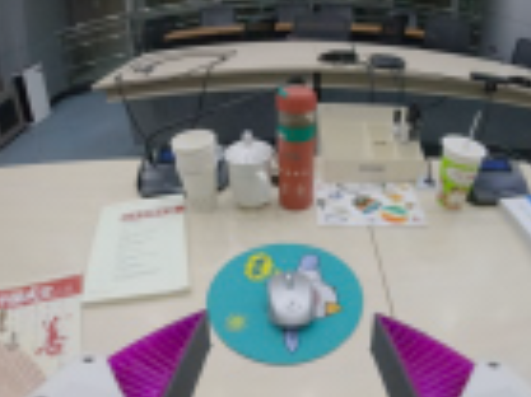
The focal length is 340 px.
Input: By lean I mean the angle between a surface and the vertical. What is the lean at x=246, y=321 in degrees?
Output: ~90 degrees.
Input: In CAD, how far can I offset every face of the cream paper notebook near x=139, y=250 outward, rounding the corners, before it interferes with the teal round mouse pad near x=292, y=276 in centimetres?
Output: ~3 cm.
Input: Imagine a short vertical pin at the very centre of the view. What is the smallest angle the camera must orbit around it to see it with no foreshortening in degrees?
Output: ~35 degrees.
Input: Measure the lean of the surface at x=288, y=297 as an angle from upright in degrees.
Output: ~87 degrees.
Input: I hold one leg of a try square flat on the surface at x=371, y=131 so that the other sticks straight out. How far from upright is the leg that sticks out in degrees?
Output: ~31 degrees.
